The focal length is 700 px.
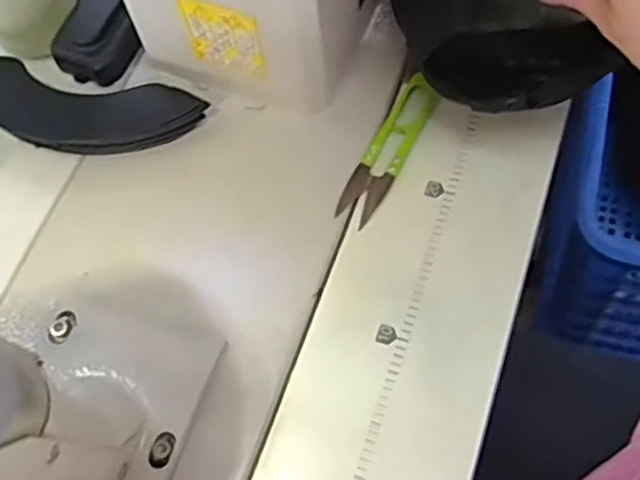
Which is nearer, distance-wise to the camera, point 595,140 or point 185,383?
point 185,383

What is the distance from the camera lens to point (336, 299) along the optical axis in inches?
16.80

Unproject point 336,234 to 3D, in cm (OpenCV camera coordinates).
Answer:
(1.1, -0.3, 44.0)

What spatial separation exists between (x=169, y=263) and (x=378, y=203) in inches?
5.31

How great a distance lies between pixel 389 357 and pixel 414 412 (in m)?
0.04

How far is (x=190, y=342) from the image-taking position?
41.8 cm

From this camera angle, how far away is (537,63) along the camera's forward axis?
15.86 inches

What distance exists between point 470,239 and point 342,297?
0.283 feet

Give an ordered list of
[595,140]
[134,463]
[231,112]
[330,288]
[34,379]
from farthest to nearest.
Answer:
[595,140]
[231,112]
[330,288]
[134,463]
[34,379]

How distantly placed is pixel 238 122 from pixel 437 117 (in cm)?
13.4

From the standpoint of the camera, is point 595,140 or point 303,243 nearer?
point 303,243

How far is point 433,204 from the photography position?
44.4 cm

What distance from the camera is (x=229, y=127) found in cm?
47.6

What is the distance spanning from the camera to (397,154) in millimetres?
457

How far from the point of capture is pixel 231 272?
437 millimetres

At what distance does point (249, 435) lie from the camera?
1.317ft

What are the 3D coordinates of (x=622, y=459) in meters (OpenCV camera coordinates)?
(0.218, 0.159, 0.498)

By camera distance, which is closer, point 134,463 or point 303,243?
point 134,463

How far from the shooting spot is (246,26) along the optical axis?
407mm

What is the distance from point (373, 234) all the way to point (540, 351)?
0.20 meters

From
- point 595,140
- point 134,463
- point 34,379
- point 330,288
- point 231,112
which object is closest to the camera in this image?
point 34,379

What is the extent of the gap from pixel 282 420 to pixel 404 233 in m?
0.13

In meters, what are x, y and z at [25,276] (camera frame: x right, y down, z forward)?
(-0.176, 0.022, 0.441)
